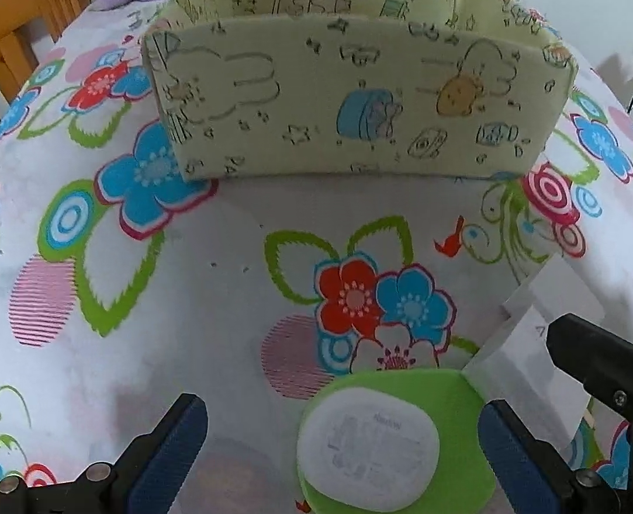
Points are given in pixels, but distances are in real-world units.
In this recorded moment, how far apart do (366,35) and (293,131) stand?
0.06 meters

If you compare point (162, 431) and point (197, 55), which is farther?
point (197, 55)

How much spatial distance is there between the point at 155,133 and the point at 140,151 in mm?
17

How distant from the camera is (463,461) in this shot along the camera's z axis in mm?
127

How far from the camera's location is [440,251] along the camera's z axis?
0.18 meters

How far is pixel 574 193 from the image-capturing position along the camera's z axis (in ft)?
0.69

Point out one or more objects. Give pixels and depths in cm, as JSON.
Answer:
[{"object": "floral tablecloth", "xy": [232, 299], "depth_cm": 16.5}, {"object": "box", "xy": [360, 106], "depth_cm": 15.1}]

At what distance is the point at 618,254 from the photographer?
190 mm

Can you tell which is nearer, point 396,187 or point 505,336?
point 505,336

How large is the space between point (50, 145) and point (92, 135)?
43 mm

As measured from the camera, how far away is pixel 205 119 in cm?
15.2

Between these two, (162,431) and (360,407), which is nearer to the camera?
(162,431)

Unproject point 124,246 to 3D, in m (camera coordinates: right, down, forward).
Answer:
(-0.105, -0.008, 0.177)

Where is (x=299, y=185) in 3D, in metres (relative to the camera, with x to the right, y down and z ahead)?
(-0.010, -0.040, 0.196)

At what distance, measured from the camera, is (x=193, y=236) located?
0.18 metres

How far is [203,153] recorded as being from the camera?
6.80 inches

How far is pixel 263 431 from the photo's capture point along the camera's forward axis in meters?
0.14

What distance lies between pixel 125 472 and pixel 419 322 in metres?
0.14
